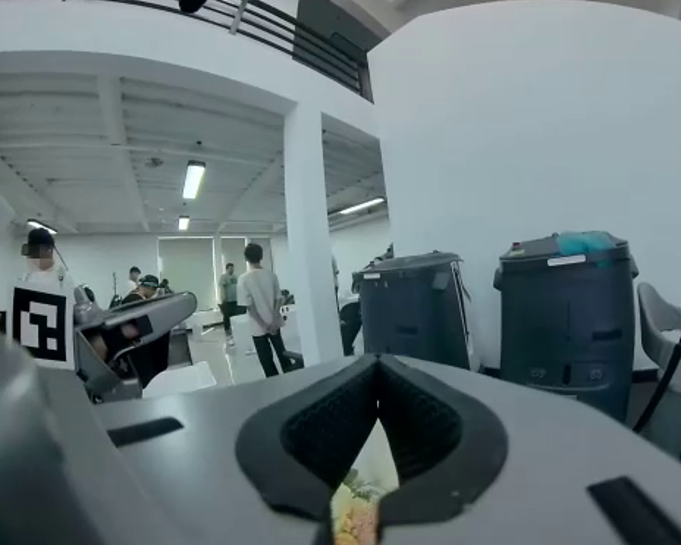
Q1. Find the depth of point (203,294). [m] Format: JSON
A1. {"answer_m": 5.018}

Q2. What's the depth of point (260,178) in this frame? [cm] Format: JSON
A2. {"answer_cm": 317.9}

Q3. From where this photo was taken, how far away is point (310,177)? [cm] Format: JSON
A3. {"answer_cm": 149.9}

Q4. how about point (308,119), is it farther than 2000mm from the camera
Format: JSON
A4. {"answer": false}

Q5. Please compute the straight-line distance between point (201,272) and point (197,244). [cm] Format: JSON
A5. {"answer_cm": 65.6}

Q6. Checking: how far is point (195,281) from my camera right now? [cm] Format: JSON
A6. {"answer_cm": 491.1}

